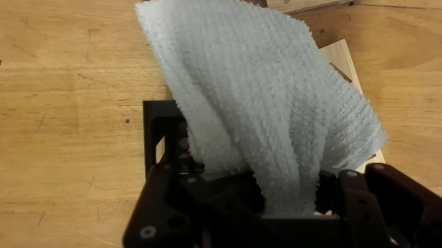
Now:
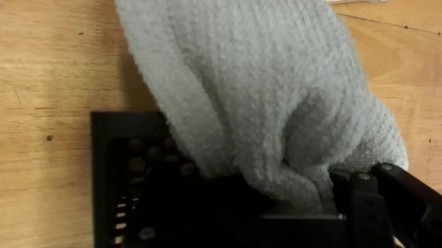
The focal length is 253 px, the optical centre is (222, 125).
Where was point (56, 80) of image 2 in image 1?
[131, 79]
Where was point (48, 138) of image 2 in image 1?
[127, 121]
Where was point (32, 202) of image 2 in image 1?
[117, 165]
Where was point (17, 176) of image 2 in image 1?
[108, 147]
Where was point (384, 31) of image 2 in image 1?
[431, 17]
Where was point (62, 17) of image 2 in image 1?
[135, 34]
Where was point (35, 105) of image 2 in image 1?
[118, 98]
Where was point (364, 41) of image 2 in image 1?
[405, 29]
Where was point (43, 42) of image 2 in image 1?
[123, 53]
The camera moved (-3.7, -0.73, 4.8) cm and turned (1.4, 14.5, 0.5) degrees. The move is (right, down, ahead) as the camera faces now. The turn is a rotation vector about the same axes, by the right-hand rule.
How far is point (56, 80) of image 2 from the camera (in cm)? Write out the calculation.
In image 1: (131, 79)
Lens distortion: small
With the camera's turn undone = (131, 79) rotated by (-1.4, -14.5, -0.5) degrees = (50, 81)
Parallax in x = 50 - 56 = -6 px, too small to triangulate
Depth by eye ≈ 20.2 cm
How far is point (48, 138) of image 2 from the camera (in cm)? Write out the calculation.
In image 1: (127, 121)
Lens distortion: small
With the camera's turn undone = (127, 121) rotated by (-1.4, -14.5, -0.5) degrees = (44, 128)
Parallax in y = 128 - 138 = -10 px
Pixels from centre = 128 - 125 = 3 px
Depth = (focal length * move down - pixels from centre * move ahead) / parallax = (253 * (-0.73) - 3 * 4.8) / (-10) = (-184.69 - 14.4) / (-10) = -199.09 / (-10) = 19.9 cm
